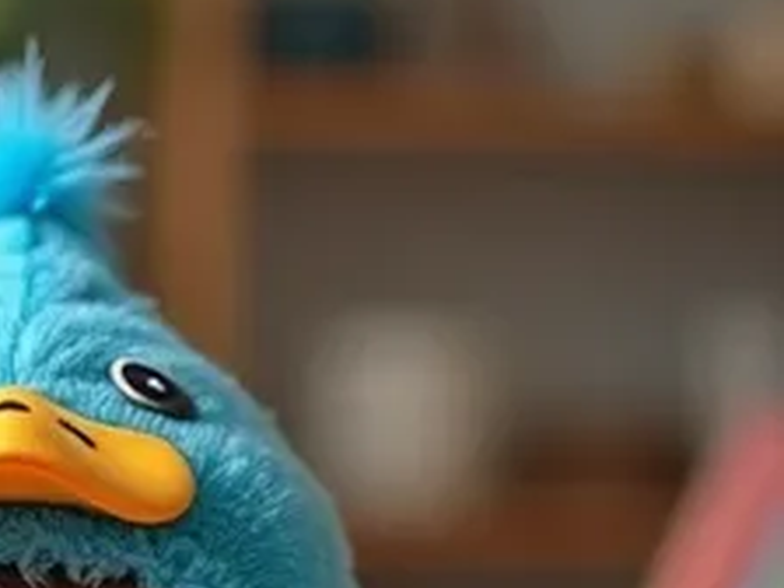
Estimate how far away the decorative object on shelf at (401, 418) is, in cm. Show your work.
Opposite edges: (398, 308), (398, 527)
True size: about 21.3 cm
Size in pixels = 527 - 308 = 219 px
Focal length: about 4370 px
Distance = focal length * true size / size in pixels = 4370 * 21.3 / 219 = 425.0 cm
